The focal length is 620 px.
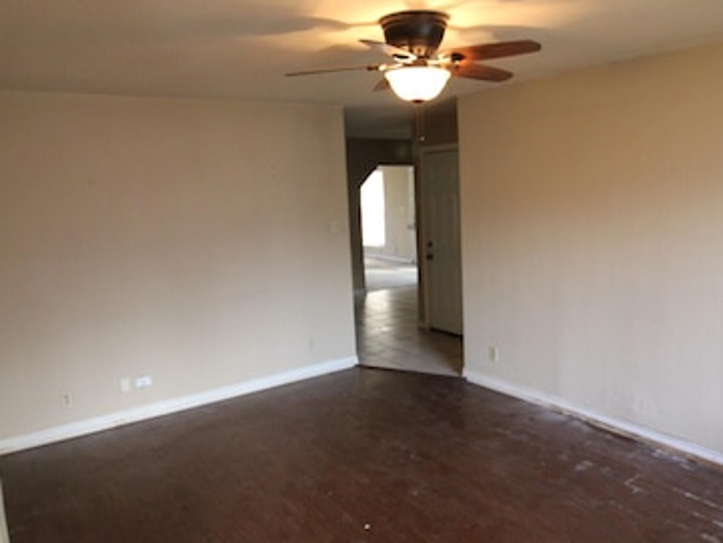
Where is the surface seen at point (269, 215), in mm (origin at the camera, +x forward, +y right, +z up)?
(5161, -762, 463)

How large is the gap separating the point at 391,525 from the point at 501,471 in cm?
86

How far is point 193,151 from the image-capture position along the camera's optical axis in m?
4.73

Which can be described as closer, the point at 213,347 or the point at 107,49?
the point at 107,49

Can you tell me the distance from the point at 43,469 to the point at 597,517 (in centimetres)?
329

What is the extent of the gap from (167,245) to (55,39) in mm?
2069

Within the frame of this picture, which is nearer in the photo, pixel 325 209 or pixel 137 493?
pixel 137 493

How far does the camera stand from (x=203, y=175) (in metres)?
4.80

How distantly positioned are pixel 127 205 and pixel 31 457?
181 centimetres

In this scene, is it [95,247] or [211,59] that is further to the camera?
[95,247]

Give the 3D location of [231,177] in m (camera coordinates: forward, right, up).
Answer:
(4.93, -1.03, 0.74)

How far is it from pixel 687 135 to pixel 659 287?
3.02 ft

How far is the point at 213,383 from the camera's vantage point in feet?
16.4

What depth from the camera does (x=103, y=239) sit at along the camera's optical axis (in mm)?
4421

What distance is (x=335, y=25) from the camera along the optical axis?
265cm

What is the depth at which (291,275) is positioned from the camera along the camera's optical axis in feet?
17.5

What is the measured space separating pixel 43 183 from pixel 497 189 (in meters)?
3.24

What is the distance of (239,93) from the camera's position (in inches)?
176

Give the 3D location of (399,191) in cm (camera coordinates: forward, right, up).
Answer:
(1295, 81, 167)

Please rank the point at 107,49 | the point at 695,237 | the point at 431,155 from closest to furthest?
the point at 107,49
the point at 695,237
the point at 431,155

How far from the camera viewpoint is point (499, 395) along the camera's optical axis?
192 inches

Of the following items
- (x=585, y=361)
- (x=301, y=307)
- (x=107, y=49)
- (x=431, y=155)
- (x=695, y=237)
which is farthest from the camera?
(x=431, y=155)

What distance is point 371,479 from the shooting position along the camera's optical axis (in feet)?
11.7
